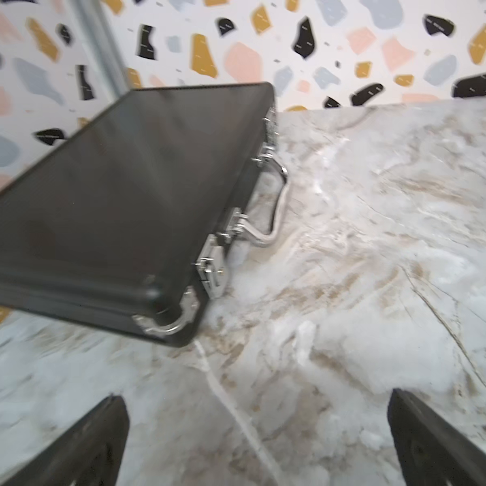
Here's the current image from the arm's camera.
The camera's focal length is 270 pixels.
The end effector reaches the closed black case @ (110, 197) with its fingertips after moving 11.3 cm left, 3.0 cm up and 14.2 cm forward.
